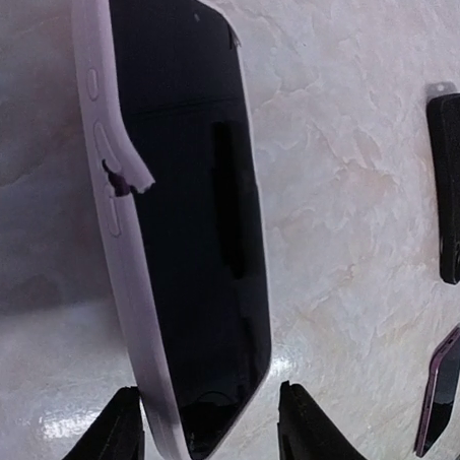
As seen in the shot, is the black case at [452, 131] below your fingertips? No
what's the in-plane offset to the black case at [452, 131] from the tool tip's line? 7.5 inches to the right, 2.0 inches up
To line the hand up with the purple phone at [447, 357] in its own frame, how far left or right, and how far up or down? 8.9 inches to the right, 5.7 inches down
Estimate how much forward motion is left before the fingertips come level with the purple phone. About 4.8 inches
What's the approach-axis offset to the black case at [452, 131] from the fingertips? About 6.7 inches
